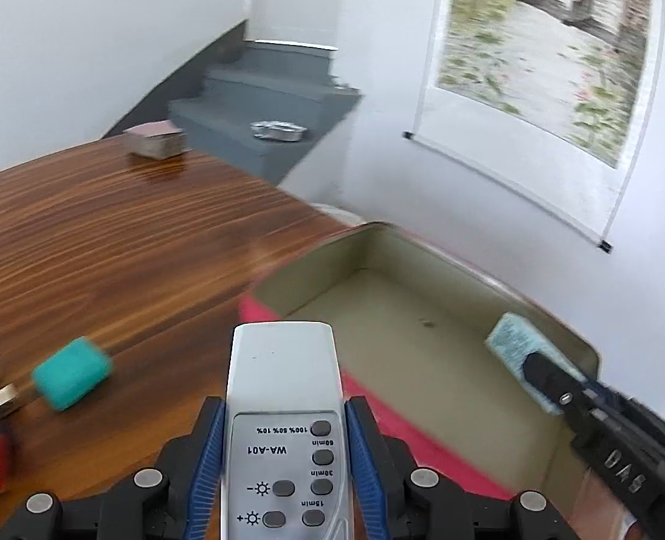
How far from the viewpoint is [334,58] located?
144.2cm

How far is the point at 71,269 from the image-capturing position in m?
0.303

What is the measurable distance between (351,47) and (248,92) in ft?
1.726

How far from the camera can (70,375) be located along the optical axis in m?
0.193

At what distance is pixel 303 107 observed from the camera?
4.497 ft

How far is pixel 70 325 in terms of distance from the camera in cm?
24.7

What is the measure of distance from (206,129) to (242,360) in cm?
161.8

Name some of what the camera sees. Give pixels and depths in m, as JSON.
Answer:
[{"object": "remote", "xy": [285, 453], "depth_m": 0.096}]

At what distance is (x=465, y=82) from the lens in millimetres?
1046

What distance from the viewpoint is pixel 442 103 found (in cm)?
113.9

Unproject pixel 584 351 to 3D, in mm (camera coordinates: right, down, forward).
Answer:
(213, 59, 255)

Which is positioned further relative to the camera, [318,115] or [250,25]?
[250,25]

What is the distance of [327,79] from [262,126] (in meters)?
0.471

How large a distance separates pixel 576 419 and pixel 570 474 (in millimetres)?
106

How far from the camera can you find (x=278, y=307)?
0.919 ft

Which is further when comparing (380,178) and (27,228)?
(380,178)

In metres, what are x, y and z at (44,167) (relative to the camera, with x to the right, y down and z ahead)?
(-0.501, -0.204, 0.505)

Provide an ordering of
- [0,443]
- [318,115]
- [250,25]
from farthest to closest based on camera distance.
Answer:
[250,25]
[318,115]
[0,443]
